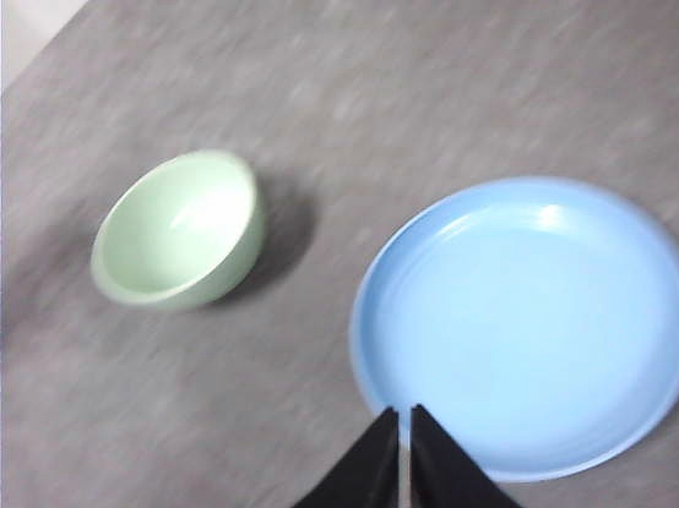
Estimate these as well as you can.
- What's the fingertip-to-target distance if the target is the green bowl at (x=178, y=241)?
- About 0.408 metres.
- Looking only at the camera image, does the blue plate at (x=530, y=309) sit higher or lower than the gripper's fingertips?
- Higher.
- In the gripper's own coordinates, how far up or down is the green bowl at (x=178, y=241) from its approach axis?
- Down: 0.059 metres.
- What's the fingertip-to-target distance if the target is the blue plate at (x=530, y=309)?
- About 0.248 metres.
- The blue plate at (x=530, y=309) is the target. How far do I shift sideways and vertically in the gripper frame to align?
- Right: 0.082 metres, down: 0.067 metres.
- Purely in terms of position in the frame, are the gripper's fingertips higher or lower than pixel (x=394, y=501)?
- Higher.
